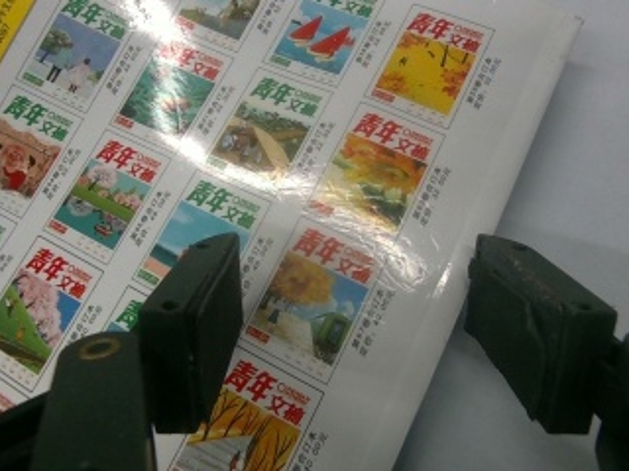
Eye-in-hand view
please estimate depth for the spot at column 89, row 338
6.5 cm

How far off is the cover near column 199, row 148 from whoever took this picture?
11.3 cm

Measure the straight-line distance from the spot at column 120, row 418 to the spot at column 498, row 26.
13.0 cm

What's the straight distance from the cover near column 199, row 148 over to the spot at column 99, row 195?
3.2 cm

